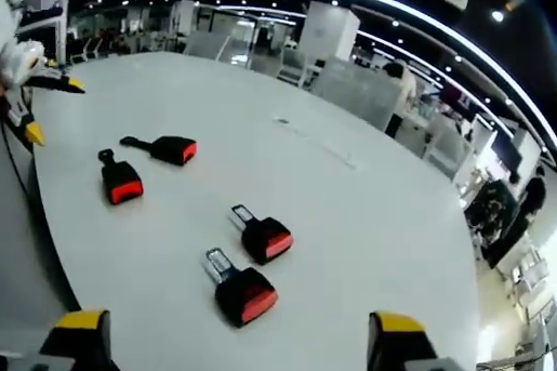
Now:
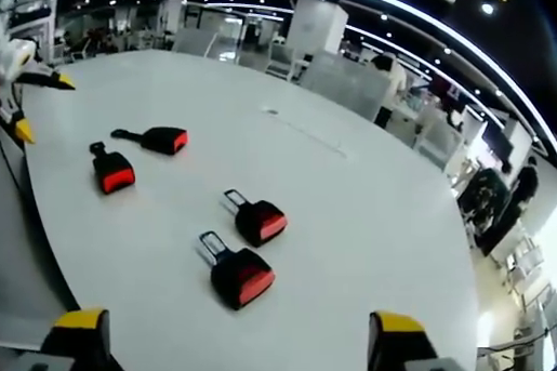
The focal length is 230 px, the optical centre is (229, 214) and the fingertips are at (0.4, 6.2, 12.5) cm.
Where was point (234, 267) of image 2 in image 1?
[238, 286]
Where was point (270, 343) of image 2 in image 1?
[271, 361]
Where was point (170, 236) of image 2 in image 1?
[177, 250]
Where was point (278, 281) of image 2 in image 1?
[281, 301]
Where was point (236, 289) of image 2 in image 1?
[239, 307]
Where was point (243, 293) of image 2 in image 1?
[246, 312]
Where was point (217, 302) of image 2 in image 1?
[221, 319]
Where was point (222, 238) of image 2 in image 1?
[228, 256]
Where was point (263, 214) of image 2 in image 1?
[269, 232]
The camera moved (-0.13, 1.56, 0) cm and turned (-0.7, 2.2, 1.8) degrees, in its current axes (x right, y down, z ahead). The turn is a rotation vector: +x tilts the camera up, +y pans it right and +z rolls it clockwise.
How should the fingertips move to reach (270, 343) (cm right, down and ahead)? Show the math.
Same point in image 1: (271, 361)
Lens distortion: too large to triangulate
Estimated depth: about 18.7 cm
Right of the camera: about 3.9 cm
Down from the camera: about 12.0 cm
From the fingertips = (right, down, depth) - fingertips = (3.9, 12.0, 18.7) - (0.4, 6.2, 12.5) = (3.5, 5.8, 6.2) cm
Between the fingers? no
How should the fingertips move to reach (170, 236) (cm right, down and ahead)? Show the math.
Same point in image 1: (177, 250)
Lens distortion: too large to triangulate
Estimated depth: about 25.4 cm
Right of the camera: about -6.7 cm
Down from the camera: about 2.5 cm
From the fingertips = (right, down, depth) - fingertips = (-6.7, 2.5, 25.4) - (0.4, 6.2, 12.5) = (-7.1, -3.7, 12.9) cm
Between the fingers? no
